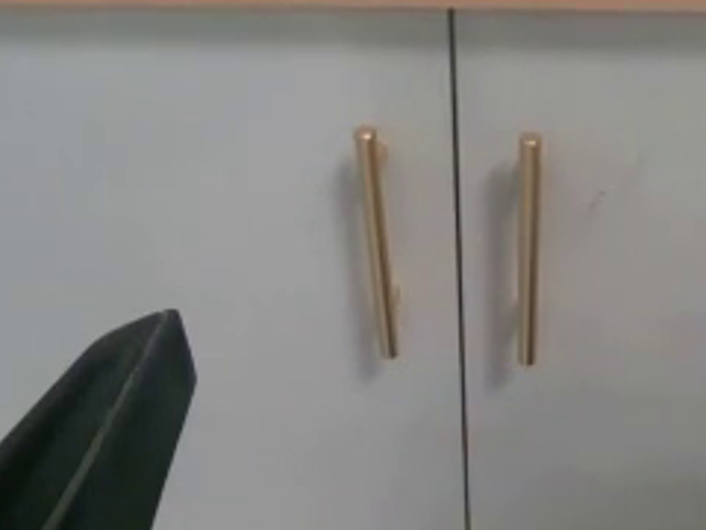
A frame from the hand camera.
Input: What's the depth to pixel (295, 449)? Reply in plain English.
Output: The camera is separated from pixel (295, 449) by 66.2 centimeters.
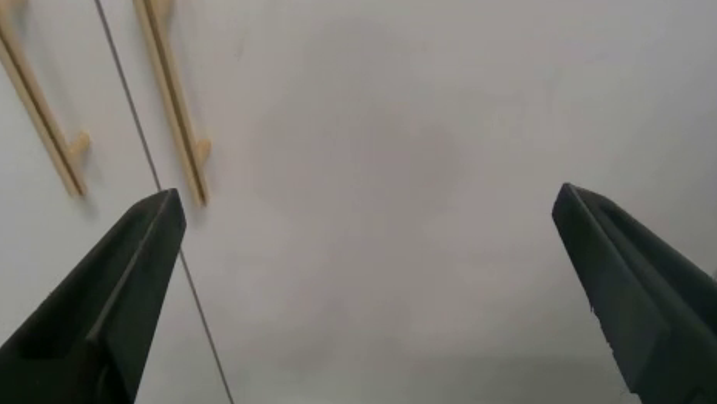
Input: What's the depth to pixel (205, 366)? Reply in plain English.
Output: The camera is separated from pixel (205, 366) by 46.6 centimeters.
